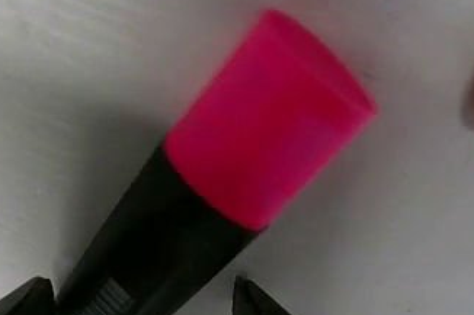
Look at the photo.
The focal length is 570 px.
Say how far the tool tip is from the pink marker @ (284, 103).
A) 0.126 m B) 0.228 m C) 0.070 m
C

